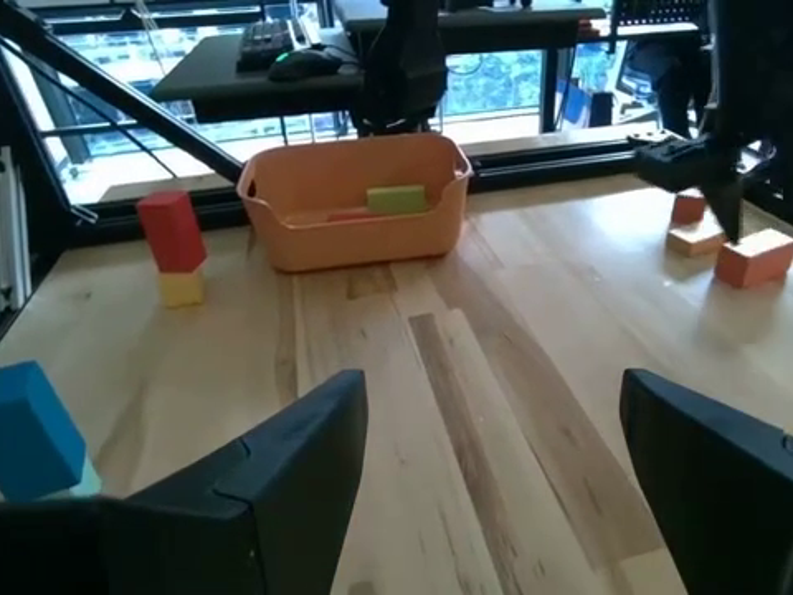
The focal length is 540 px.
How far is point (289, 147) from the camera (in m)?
0.54
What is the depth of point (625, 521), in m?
0.28
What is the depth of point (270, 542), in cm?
6.3
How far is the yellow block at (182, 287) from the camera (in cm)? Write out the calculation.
Real size ~ 3.4 cm
Edge pixels: (161, 291), (203, 285)
Apparent size = sqrt((203 - 161)**2 + (291 - 285)**2) = 42 px
Distance from the camera = focal length * real size / apparent size = 540 * 3.4 / 42 = 43.7 cm
